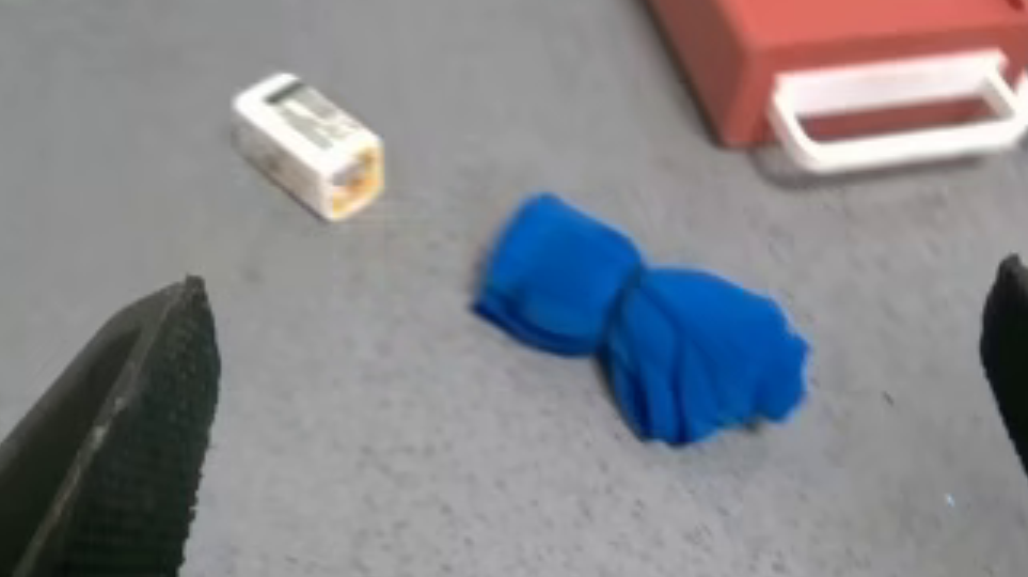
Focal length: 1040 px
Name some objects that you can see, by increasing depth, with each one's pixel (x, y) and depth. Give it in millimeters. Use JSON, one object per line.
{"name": "blue cloth", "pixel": [686, 357], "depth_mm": 487}
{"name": "white battery", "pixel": [315, 152], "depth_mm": 549}

